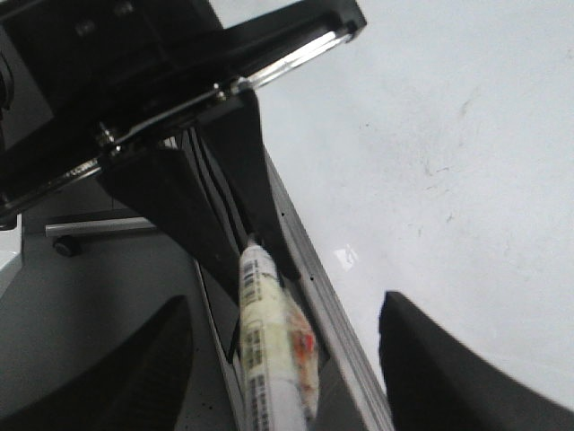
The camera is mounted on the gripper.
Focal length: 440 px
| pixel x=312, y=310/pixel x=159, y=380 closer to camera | pixel x=159, y=380 |
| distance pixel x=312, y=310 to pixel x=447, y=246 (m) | 0.10 |
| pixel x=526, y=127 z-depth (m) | 0.28 |
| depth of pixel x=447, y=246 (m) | 0.27 |
